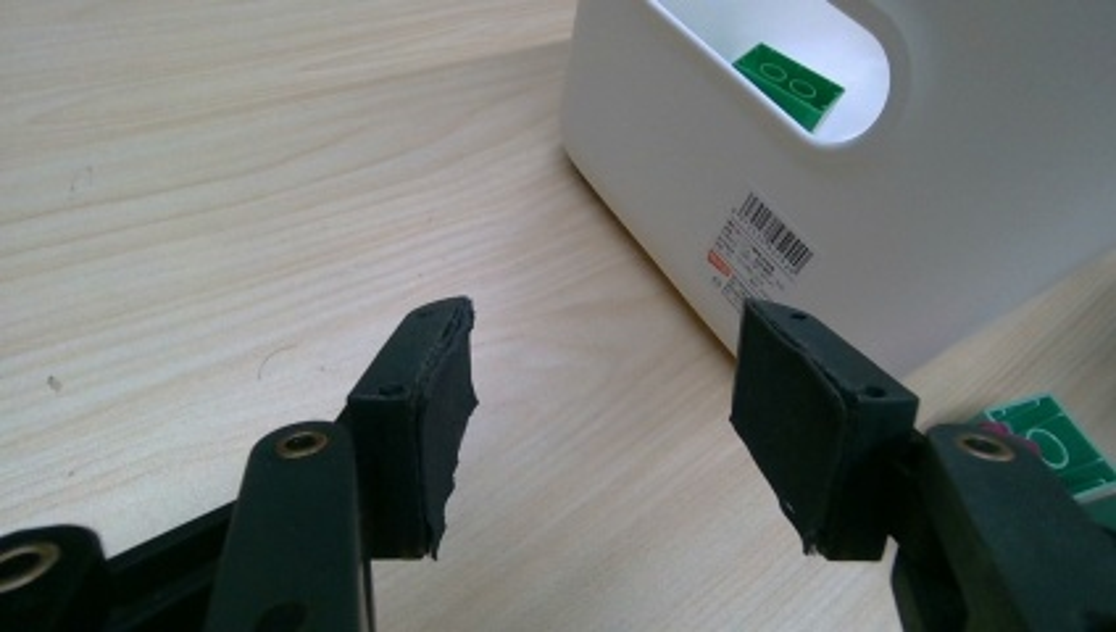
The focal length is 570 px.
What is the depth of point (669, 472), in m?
0.17
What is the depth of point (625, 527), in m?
0.16
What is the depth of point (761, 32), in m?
0.29
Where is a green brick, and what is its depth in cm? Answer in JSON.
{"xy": [804, 93], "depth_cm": 26.5}
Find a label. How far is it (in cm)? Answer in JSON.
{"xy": [756, 256], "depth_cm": 16.1}
